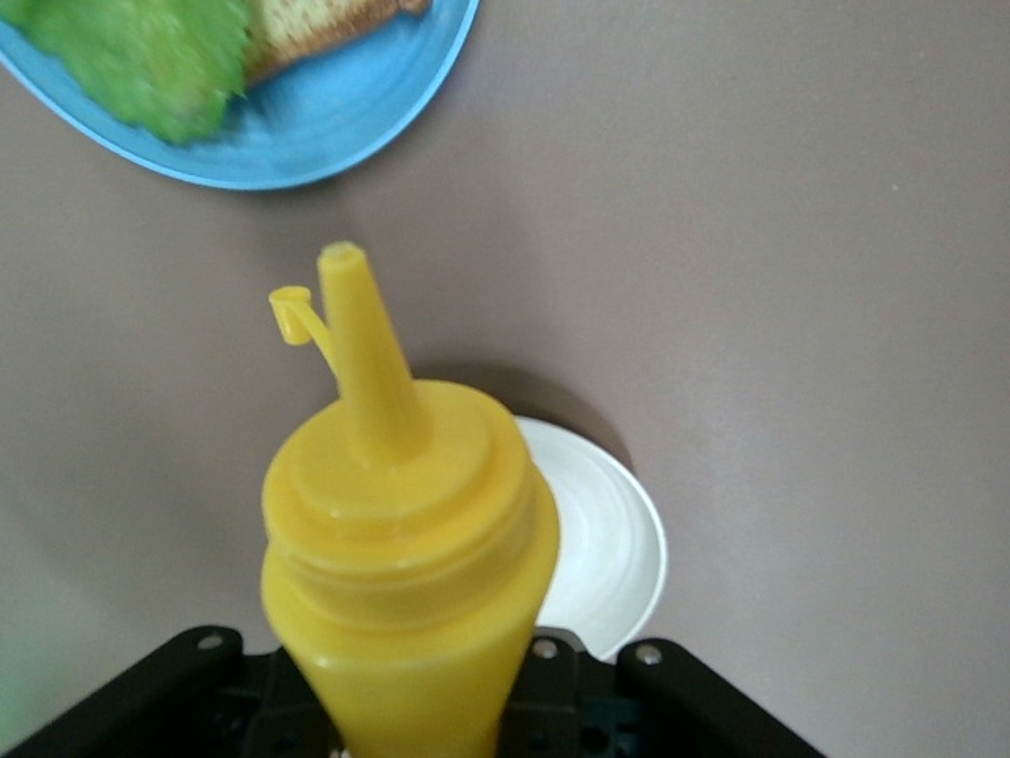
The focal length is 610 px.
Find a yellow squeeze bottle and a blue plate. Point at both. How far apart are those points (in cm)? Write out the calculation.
Yellow squeeze bottle: at (401, 521), depth ~ 8.2 cm
Blue plate: at (347, 111), depth ~ 23.4 cm
Offset across the image ~ 13.2 cm
Depth offset = 23.4 - 8.2 = 15.2 cm
Distance = sqrt(offset across the image**2 + depth offset**2) = sqrt(13.2**2 + 15.2**2) = 20.1 cm
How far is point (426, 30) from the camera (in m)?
0.224
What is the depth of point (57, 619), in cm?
38.1
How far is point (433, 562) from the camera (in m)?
0.081
